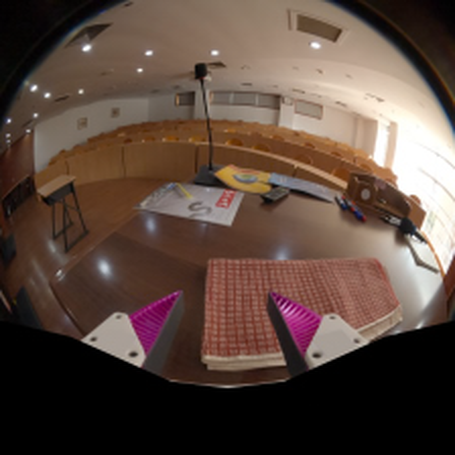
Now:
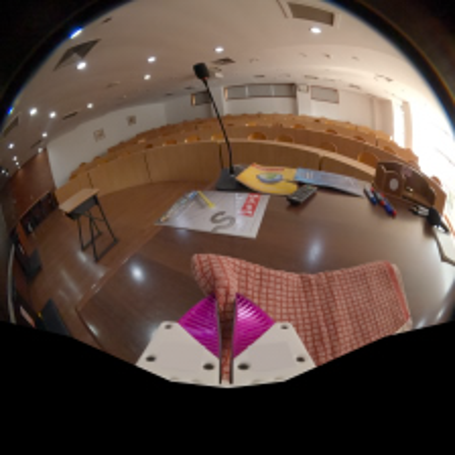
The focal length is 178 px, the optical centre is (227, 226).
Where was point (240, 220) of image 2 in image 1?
[216, 210]
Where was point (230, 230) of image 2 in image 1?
[207, 217]
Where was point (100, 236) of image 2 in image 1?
[72, 226]
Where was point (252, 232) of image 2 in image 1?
[228, 221]
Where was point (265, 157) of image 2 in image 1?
[240, 163]
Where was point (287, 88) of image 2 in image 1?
[272, 99]
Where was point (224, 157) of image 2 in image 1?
[200, 159]
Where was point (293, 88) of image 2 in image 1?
[278, 100]
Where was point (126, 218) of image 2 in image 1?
[98, 210]
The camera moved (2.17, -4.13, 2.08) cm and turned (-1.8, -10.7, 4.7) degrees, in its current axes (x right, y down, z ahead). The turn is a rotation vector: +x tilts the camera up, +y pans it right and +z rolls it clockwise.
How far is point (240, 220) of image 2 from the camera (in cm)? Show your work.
Same point in image 1: (216, 210)
Lens distortion: small
With the camera's turn undone = (216, 210) rotated by (1.8, 10.7, -4.7) degrees = (248, 204)
Parallax in y = 204 − 220 = -16 px
Pixels from centre = 204 − 226 = -22 px
Depth = (focal length × move down − pixels from centre × move ahead) / parallax = (178 × (-4.13) − (-22) × 2.08) / (-16) = (-735.14 − (-45.76)) / (-16) = -689.38 / (-16) = 43.1 cm
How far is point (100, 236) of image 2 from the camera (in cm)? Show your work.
Same point in image 1: (72, 226)
Lens distortion: too large to triangulate
Estimated depth ≈ 213.9 cm
